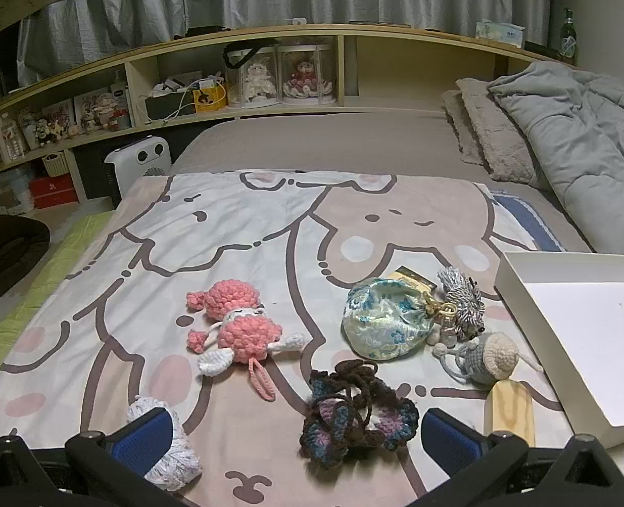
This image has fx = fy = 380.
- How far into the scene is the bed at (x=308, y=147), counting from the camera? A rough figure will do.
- 36 inches, roughly.
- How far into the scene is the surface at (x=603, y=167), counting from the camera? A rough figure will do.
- 24 inches, roughly.
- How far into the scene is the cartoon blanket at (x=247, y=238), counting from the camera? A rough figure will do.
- 22 inches, roughly.
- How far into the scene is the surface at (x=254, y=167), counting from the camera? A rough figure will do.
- 32 inches, roughly.
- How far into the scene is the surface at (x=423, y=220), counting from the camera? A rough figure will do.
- 24 inches, roughly.
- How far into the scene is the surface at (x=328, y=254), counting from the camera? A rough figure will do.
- 20 inches, roughly.
